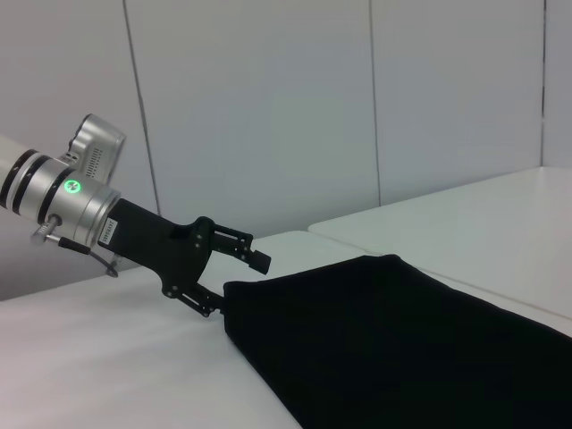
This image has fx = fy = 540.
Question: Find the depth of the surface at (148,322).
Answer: 56.1 cm

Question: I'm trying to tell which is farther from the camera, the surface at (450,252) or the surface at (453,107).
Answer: the surface at (453,107)

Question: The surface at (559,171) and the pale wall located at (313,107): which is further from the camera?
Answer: the surface at (559,171)

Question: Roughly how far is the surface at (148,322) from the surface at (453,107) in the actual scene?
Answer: 71.4 cm

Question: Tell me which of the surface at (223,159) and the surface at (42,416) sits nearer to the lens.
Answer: the surface at (42,416)

